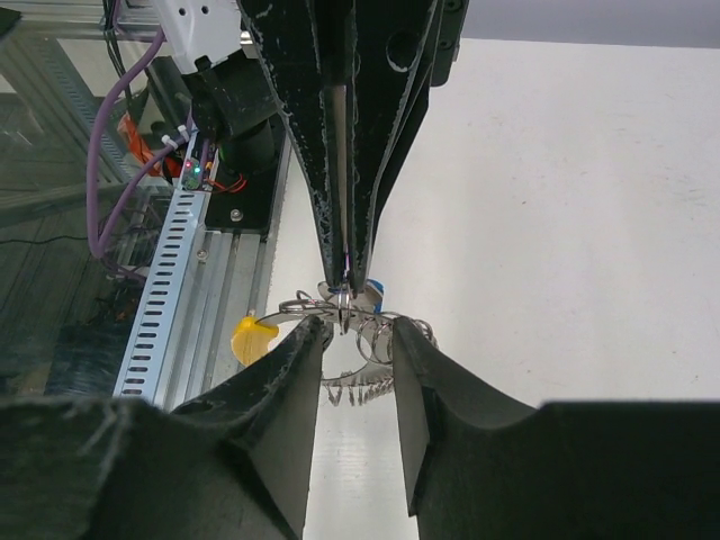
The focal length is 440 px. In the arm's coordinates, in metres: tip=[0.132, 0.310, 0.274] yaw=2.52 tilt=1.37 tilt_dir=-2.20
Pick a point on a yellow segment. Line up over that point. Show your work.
Yellow segment: at (251, 340)
Spot straight below the gripper: (357, 341)
Gap right in the picture ≈ -0.048 m
Gap up in the picture ≈ 0.011 m
Picture right, in the arm's axes = (cos(yaw), sin(yaw)) = (cos(2.52), sin(2.52)) = (-0.813, 0.582)
Picture up, in the arm's axes = (-sin(yaw), cos(yaw)) = (-0.582, -0.813)
Move = gap right × picture right + gap up × picture up = -0.048 × (-0.813, 0.582) + 0.011 × (-0.582, -0.813) = (0.033, -0.037) m
Target = tip + move = (0.132, 0.310) + (0.033, -0.037) = (0.165, 0.273) m
Length of the move = √(0.033² + (-0.037)²) = 0.050 m
Lined up before the move (within 0.02 m)? 0.050 ≥ 0.02, so no
